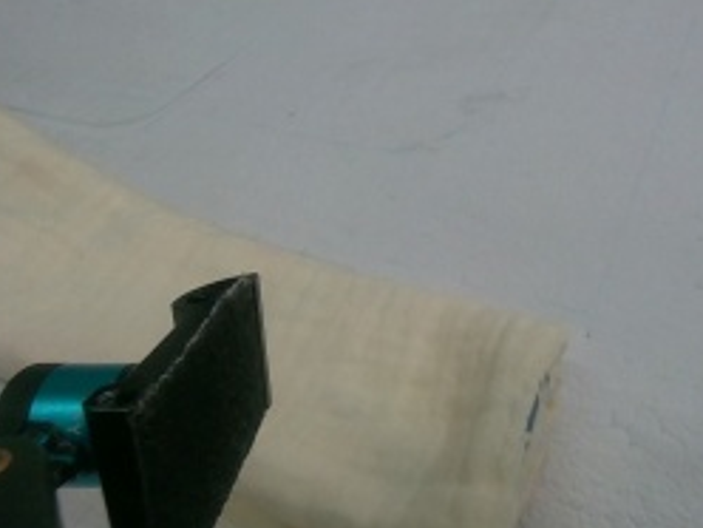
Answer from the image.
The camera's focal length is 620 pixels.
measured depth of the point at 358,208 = 22 cm
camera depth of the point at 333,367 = 15 cm
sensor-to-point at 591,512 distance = 13 cm
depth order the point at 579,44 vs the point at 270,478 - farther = The point at 579,44
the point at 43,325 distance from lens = 17 cm
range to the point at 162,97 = 30 cm
